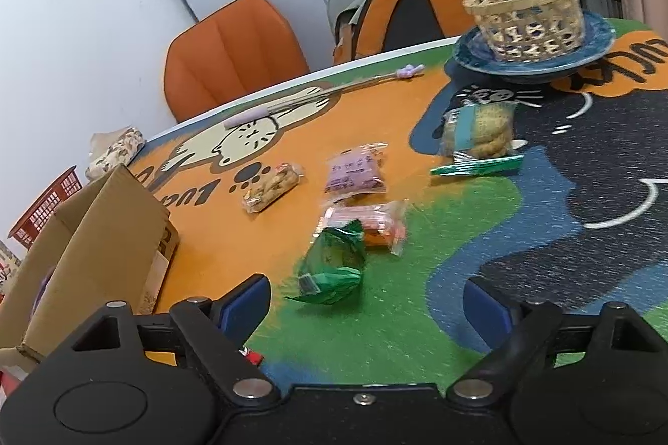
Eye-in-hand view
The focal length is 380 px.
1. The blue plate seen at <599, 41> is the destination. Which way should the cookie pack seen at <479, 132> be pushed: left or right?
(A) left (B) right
(B)
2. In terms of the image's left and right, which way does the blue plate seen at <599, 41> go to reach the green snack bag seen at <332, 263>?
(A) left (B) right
(A)
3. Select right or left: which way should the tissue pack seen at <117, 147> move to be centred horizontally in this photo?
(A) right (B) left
(A)
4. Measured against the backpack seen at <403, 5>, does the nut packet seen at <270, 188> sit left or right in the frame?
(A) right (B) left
(B)
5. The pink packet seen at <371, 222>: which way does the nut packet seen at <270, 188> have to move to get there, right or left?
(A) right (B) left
(A)
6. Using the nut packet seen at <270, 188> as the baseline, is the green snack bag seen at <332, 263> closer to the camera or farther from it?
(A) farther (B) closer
(B)
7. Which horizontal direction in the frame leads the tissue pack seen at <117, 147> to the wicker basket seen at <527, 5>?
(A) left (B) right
(B)
